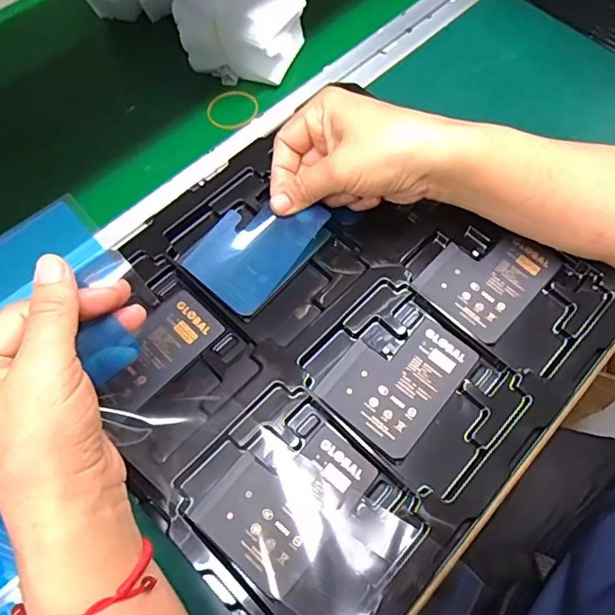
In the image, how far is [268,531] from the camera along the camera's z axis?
28.5cm

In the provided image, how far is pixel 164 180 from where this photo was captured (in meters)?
0.440

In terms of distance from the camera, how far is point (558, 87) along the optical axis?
1.621 ft

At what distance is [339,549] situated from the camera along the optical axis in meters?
0.280

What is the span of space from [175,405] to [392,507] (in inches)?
5.51

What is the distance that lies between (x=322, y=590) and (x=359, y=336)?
147 millimetres

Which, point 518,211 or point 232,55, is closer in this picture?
point 518,211

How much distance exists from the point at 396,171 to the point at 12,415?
0.235 meters

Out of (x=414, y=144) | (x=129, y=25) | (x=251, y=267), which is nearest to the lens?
(x=414, y=144)

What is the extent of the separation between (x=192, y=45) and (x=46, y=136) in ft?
0.601

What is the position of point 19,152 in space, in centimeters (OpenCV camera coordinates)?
(-28.9, -15.5, 51.6)

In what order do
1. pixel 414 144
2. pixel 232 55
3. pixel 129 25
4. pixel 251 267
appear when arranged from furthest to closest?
pixel 129 25, pixel 232 55, pixel 251 267, pixel 414 144

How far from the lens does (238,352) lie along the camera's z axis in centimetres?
33.1

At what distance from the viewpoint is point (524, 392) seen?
12.43 inches

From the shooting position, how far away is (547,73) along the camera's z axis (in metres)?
0.498

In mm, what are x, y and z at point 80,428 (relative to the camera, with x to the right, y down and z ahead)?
(-93, 49, 210)

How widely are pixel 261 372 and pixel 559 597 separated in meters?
0.252

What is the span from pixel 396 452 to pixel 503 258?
159mm

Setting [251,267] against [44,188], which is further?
[44,188]

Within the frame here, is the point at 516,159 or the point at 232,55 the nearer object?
the point at 516,159

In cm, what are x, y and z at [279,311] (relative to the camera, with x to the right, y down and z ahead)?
(-1.8, 0.3, 34.2)

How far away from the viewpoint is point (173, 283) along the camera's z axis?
346 mm

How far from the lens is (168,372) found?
318mm
